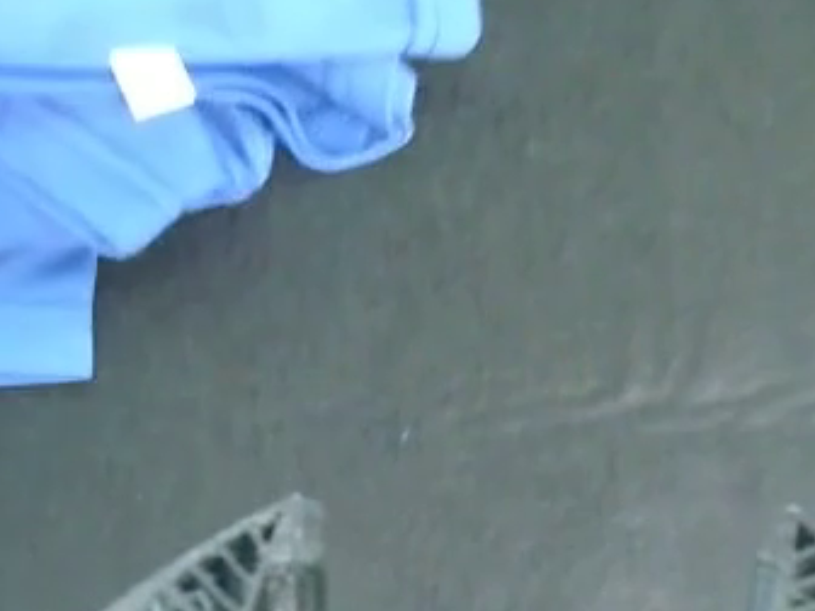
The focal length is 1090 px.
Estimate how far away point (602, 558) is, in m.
0.267
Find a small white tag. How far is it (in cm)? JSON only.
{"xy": [151, 73], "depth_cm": 23.2}
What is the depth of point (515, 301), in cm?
27.1
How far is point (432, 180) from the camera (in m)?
0.273
